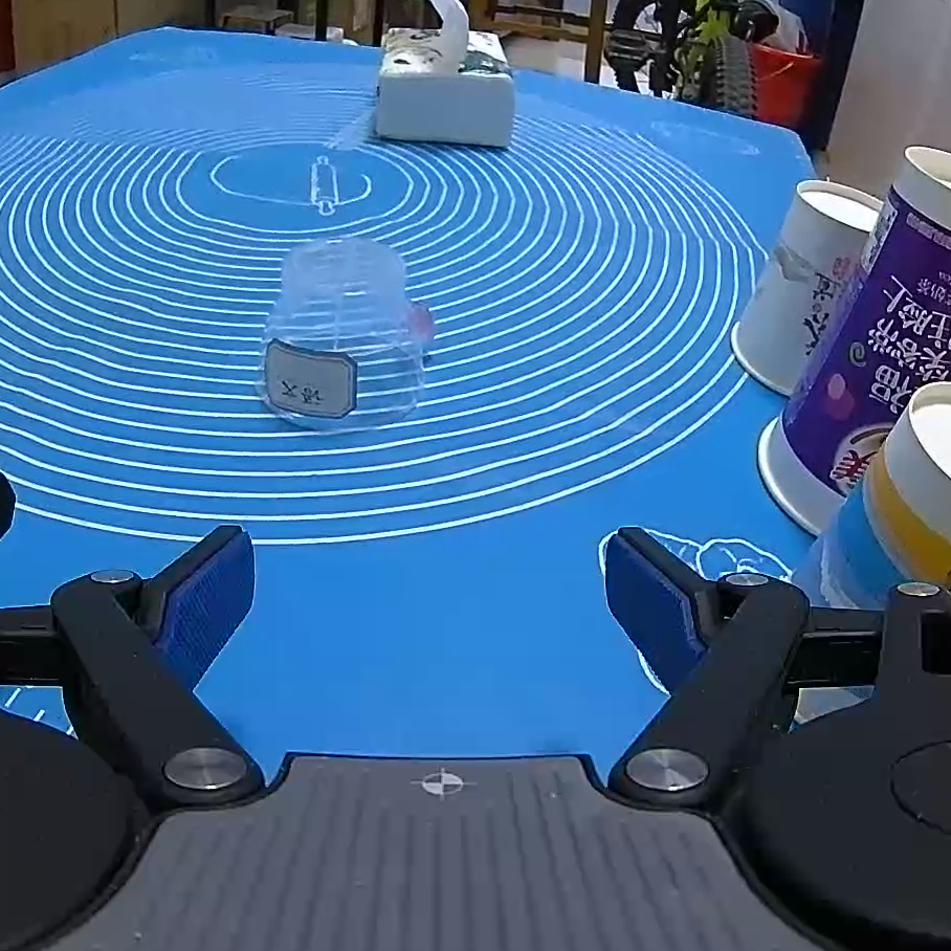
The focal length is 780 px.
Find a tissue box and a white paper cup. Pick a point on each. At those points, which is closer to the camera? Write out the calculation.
Tissue box: pixel (470, 106), depth ~ 48.5 cm
White paper cup: pixel (824, 234), depth ~ 27.5 cm
Compare the depths: 27.5 < 48.5
Answer: white paper cup
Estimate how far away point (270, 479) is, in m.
0.242
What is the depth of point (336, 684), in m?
0.184
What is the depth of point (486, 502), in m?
0.242
